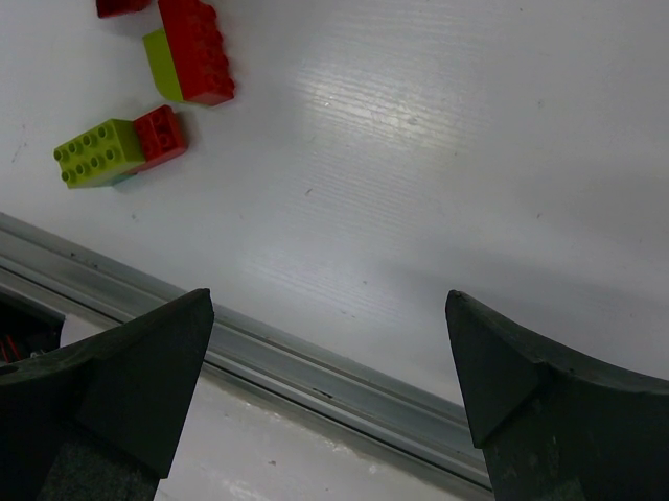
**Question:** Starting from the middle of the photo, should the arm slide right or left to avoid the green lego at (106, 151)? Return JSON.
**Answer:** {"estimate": "right"}

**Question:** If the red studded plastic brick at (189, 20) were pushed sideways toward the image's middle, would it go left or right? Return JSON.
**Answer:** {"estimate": "right"}

